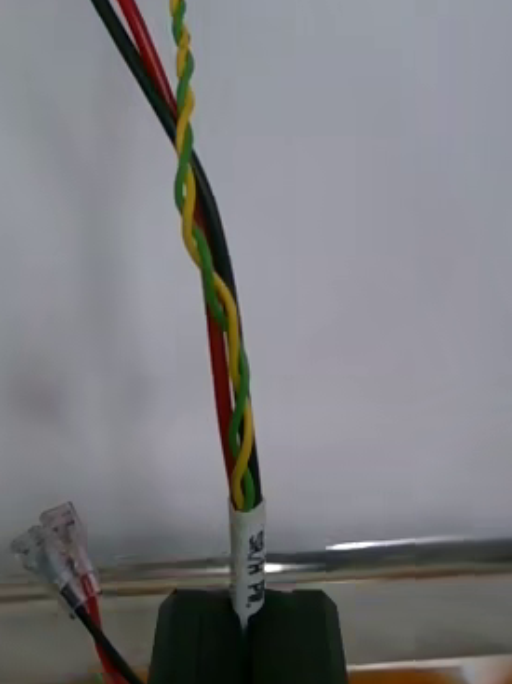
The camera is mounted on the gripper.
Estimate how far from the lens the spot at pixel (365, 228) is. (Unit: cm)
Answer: Around 17.4 centimeters.
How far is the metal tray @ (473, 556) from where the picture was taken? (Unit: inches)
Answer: Around 8.1 inches.
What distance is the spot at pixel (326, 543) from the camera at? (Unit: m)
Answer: Around 0.204 meters.
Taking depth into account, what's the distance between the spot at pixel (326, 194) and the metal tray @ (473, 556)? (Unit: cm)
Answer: Around 10.6 centimeters.
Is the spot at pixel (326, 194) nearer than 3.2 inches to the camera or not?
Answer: No.
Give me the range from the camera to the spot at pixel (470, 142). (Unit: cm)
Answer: Around 16.9 centimeters.
